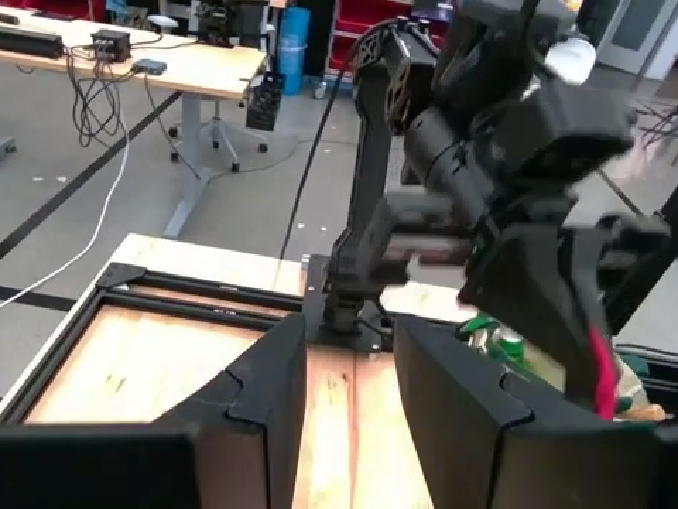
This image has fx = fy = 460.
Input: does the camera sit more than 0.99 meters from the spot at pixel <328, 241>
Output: yes
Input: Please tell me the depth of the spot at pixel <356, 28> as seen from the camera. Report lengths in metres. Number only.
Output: 3.91
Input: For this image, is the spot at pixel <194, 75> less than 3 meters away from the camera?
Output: yes
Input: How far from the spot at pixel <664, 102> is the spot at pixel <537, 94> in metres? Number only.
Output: 6.21
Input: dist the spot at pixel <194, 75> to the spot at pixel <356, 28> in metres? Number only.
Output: 2.51
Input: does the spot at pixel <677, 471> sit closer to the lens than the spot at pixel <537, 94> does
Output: yes
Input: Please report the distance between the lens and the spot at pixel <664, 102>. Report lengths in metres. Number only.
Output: 5.16
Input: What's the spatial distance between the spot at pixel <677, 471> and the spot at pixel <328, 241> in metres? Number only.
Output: 2.42
